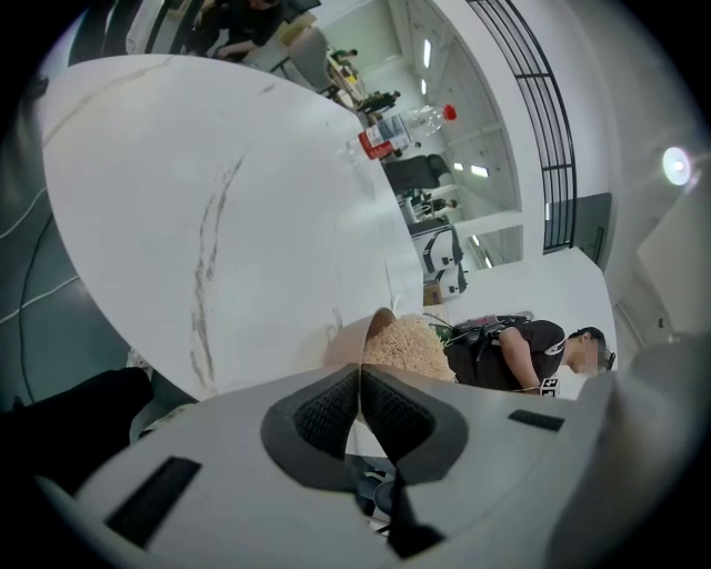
> Need to know the nearer one: the scrubber or the spot at (x=452, y=236).
the scrubber
> Estimate how far the spot at (x=230, y=250) lies from the spot at (x=238, y=209) in the physical scene. In inches, please.
1.3in
> Can you tell how far the spot at (x=413, y=283) is from the camera (inches)?
21.3in
